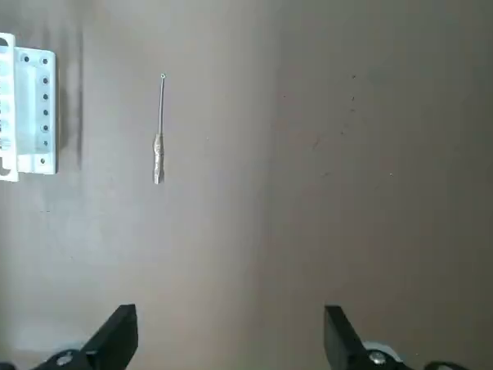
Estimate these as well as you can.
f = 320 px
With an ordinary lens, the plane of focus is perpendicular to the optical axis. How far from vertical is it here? 81°
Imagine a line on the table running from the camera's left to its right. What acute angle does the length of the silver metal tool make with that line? 87°
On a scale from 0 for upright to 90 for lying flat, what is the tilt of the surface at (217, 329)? 90°
